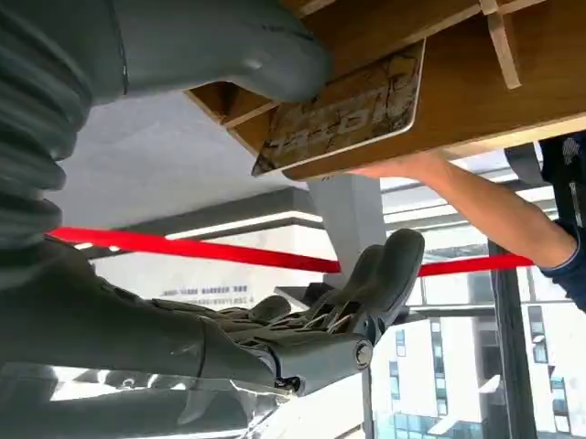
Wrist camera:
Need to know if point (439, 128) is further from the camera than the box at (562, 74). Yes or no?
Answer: yes
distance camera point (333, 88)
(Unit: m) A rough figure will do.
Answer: 0.13 m
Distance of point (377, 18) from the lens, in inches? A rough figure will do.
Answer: 5 in
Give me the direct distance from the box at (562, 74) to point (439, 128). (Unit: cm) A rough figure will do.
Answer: 4 cm
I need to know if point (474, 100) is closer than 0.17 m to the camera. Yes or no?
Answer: yes
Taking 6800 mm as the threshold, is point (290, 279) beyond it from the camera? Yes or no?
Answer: no
